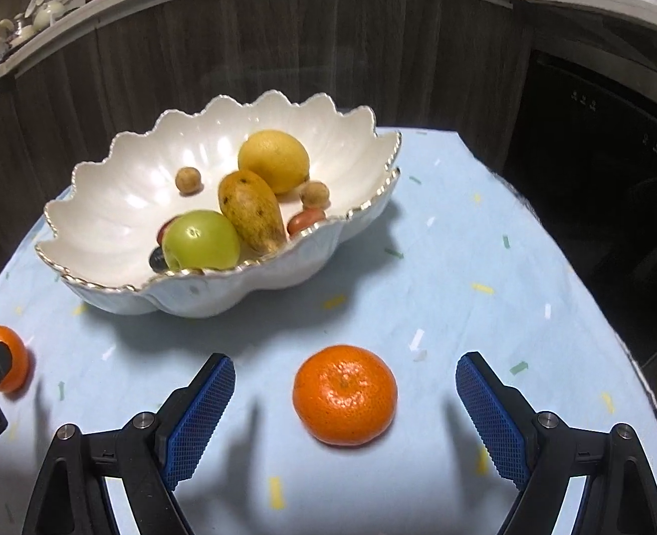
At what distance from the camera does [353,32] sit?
0.495 m

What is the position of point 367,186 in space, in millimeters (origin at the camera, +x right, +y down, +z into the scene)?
(27, -57, 211)

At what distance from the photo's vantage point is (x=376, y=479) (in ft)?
0.368

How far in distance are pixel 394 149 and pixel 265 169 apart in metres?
0.098

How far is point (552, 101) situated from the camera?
17.34 inches

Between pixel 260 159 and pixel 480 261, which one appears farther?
pixel 260 159

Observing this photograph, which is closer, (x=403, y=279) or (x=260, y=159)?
(x=403, y=279)

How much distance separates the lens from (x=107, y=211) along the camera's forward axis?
0.224 m

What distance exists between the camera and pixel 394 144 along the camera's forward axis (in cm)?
20.0

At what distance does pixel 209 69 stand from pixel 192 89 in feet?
0.197

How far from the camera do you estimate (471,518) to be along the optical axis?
9.2 cm

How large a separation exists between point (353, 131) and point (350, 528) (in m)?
0.278

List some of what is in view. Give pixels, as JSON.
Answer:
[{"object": "small red fruit", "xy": [306, 220]}]

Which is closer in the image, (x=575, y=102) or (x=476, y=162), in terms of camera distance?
(x=476, y=162)

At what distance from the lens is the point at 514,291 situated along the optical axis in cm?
18.1

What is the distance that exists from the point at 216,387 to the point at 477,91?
2.521 feet

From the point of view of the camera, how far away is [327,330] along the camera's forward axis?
172 mm

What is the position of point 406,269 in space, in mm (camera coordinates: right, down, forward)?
(52, 2, 202)
